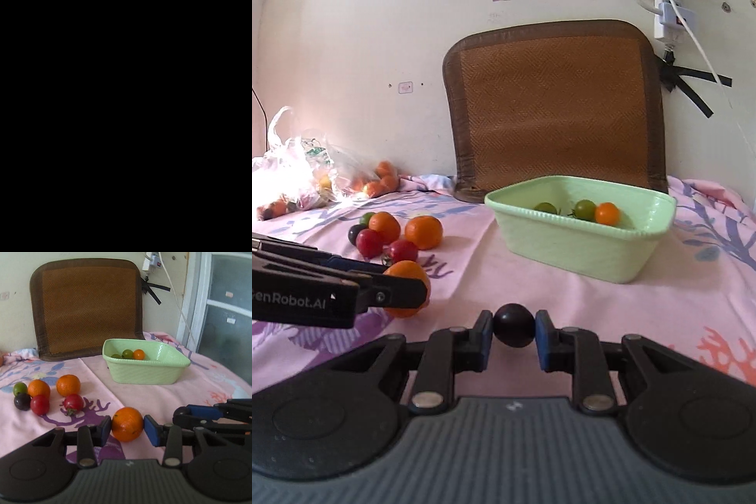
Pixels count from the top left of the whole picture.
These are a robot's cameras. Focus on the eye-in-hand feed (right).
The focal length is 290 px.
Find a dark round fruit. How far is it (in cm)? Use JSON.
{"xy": [514, 325], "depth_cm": 12.9}
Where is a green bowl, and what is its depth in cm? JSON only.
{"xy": [581, 248], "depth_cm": 22.4}
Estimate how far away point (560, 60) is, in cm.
41.0
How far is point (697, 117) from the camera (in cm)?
41.6
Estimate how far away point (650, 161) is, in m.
0.452
